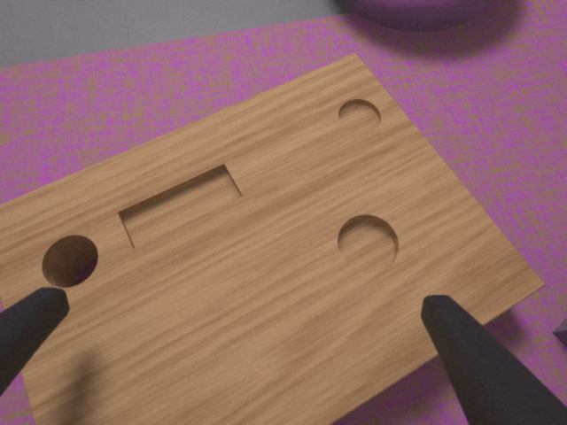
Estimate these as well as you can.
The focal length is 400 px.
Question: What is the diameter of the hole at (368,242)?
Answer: around 2.2 centimetres

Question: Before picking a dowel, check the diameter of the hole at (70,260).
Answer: around 1.9 centimetres

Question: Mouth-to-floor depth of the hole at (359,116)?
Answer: around 0.3 centimetres

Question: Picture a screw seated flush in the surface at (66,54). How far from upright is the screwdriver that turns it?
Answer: around 3 deg

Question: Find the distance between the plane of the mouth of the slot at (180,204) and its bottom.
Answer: around 0.4 centimetres

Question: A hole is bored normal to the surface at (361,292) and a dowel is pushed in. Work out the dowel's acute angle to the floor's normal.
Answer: around 0 deg

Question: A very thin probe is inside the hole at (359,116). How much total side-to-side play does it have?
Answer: around 1.8 centimetres

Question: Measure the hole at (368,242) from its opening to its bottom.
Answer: around 0.5 centimetres

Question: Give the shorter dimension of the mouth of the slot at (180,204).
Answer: around 1.6 centimetres

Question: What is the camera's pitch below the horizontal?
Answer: around 67 deg

